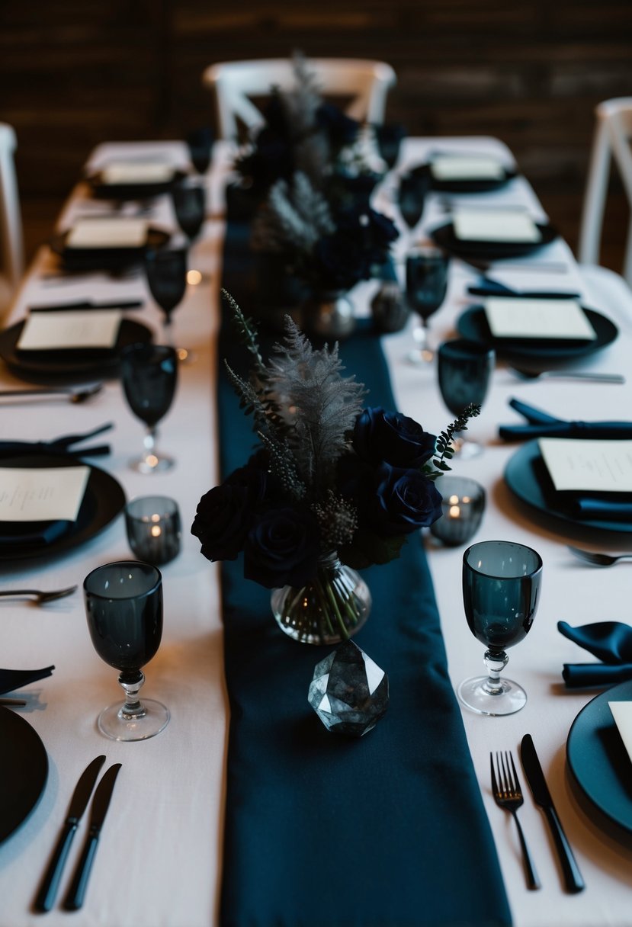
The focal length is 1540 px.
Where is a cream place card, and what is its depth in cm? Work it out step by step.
Position in the image: (537, 319)
Edge pixels: (485, 313), (591, 325)
Span in pixels = √((591 − 485)² + (325 − 313)²) = 107 px
Actual span ≈ 16.6 cm
Depth = focal length × actual span ÷ span in pixels = 1540 × 16.6 ÷ 107 = 238.9 cm
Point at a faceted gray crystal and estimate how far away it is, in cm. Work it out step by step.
Position in the image: (348, 691)
Edge pixels: (343, 642), (355, 736)
Span in pixels = √((355 − 343)² + (736 − 642)²) = 95 px
Actual span ≈ 9.3 cm
Depth = focal length × actual span ÷ span in pixels = 1540 × 9.3 ÷ 95 = 150.8 cm
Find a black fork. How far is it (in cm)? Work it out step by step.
Position in the image: (511, 805)
Edge pixels: (498, 753), (534, 888)
Span in pixels = √((534 − 498)² + (888 − 753)²) = 140 px
Actual span ≈ 13.1 cm
Depth = focal length × actual span ÷ span in pixels = 1540 × 13.1 ÷ 140 = 144.1 cm
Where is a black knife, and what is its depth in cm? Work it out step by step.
Position in the image: (550, 814)
Edge pixels: (524, 736), (577, 890)
Span in pixels = √((577 − 524)² + (890 − 736)²) = 163 px
Actual span ≈ 15.0 cm
Depth = focal length × actual span ÷ span in pixels = 1540 × 15.0 ÷ 163 = 141.7 cm
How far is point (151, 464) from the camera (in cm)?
204.2
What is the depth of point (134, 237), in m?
2.880
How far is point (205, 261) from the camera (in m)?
2.888
